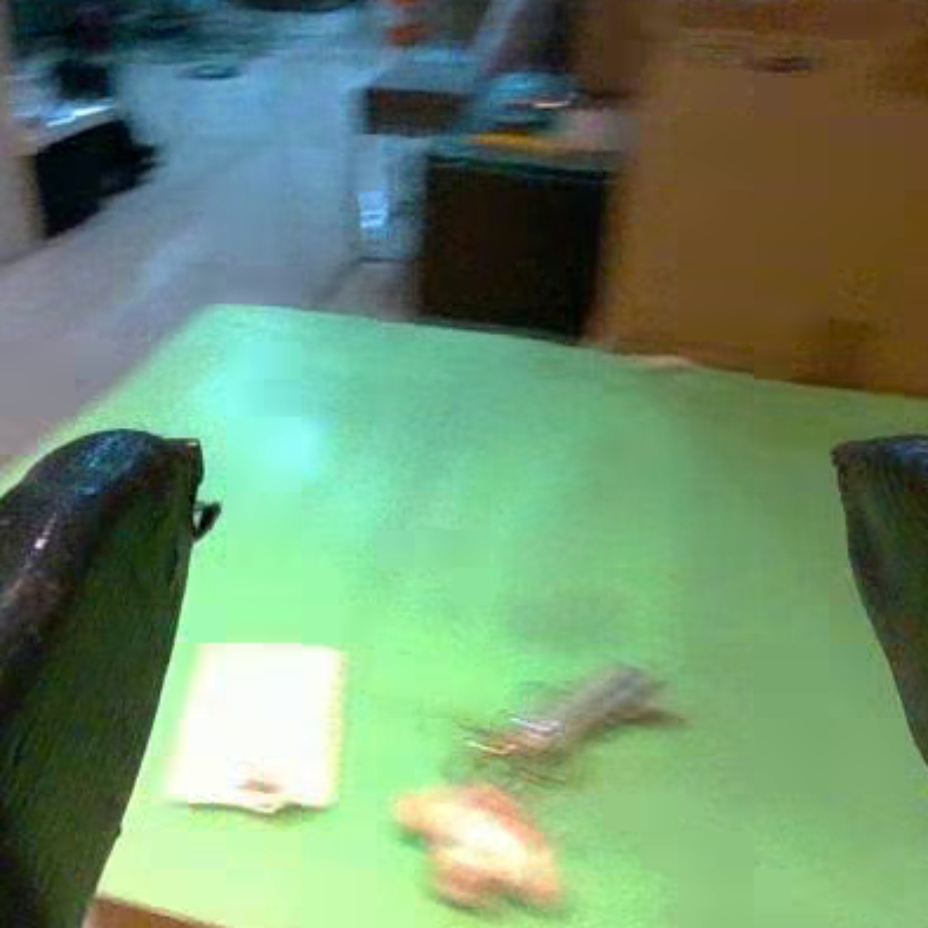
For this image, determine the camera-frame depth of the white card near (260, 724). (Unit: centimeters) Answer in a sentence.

The white card near (260, 724) is at a depth of 37.1 centimeters.

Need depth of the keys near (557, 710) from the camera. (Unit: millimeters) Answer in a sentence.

The distance from the camera to the keys near (557, 710) is 376 millimeters.

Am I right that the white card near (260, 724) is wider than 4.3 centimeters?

yes

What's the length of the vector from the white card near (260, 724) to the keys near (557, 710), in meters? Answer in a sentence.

distance from the white card near (260, 724) to the keys near (557, 710) is roughly 0.116 meters

